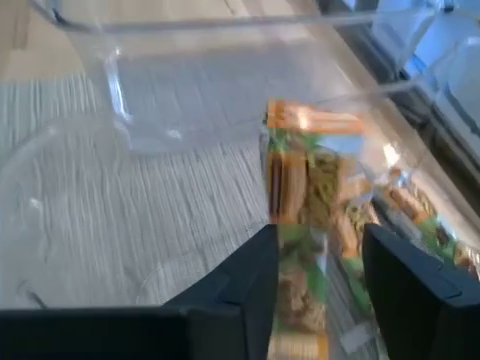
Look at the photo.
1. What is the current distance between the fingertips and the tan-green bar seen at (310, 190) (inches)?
About 0.7 inches
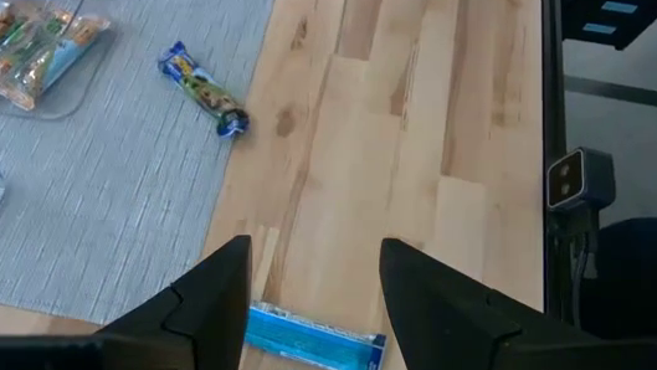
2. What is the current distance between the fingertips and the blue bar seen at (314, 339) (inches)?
About 8.8 inches
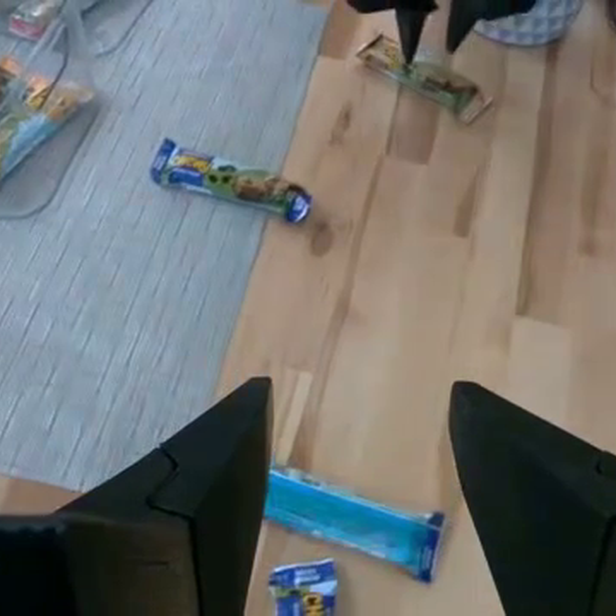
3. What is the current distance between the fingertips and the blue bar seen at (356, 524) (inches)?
About 9.9 inches
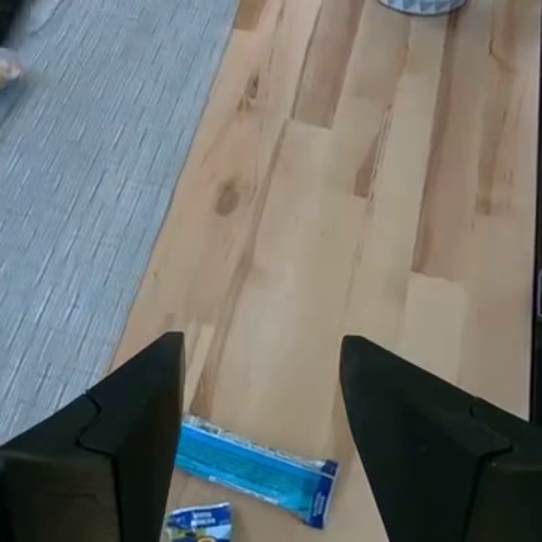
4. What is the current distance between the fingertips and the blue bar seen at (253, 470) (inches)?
About 8.8 inches
